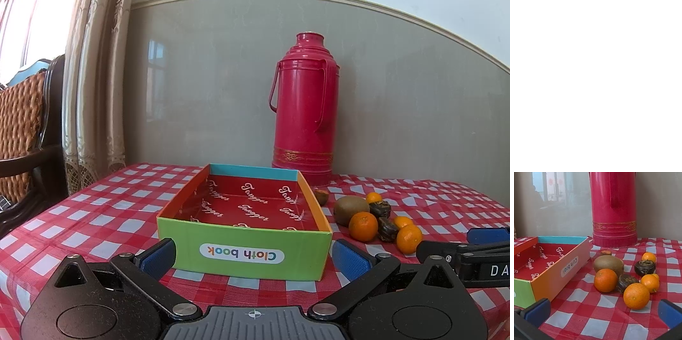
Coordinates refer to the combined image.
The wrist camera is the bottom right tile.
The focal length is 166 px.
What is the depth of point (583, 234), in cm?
69.6
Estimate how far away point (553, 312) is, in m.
0.241
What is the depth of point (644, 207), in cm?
58.4
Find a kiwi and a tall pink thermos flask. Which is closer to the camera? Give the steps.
Kiwi: at (608, 264), depth ≈ 30.6 cm
Tall pink thermos flask: at (614, 199), depth ≈ 43.6 cm
Comparison: 30.6 < 43.6
Closer to the camera: kiwi
